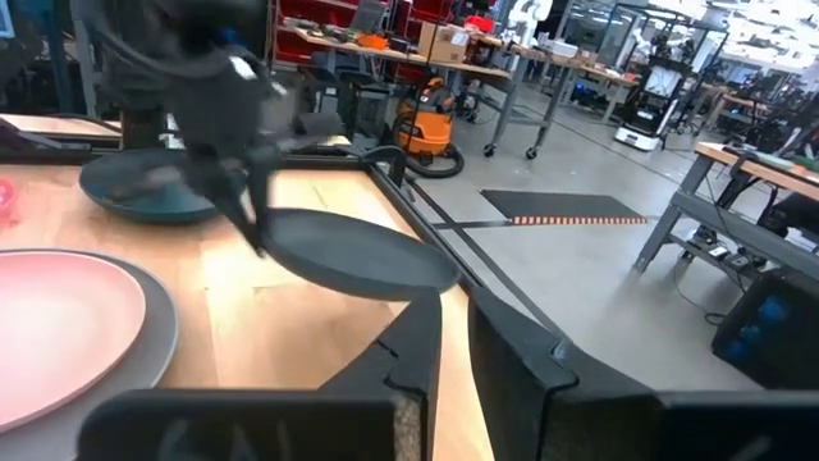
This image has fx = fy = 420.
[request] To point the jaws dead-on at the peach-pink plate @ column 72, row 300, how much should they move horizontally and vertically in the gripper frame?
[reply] Shift 0.313 m to the left and 0.130 m down.
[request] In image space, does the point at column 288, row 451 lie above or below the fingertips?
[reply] The point at column 288, row 451 appears below the fingertips in the image.
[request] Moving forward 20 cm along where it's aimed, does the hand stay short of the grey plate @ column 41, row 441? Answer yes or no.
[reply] no
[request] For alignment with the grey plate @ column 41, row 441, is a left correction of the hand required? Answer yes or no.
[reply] yes
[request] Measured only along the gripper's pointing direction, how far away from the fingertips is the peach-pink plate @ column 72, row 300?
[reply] Still 0.225 m.
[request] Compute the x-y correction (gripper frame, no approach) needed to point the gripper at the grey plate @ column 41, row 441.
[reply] The alignment correction needed for the grey plate @ column 41, row 441 in the end effector's frame is 0.249 m to the left and 0.164 m down.
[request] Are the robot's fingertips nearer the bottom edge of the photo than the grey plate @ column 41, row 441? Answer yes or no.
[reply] No.
